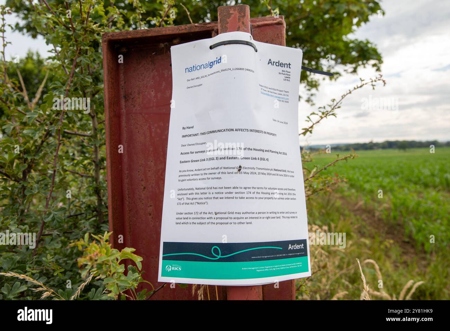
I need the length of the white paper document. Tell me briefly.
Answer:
I'd put the white paper document at 293 mm.
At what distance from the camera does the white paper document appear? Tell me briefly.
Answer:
Around 393 mm.
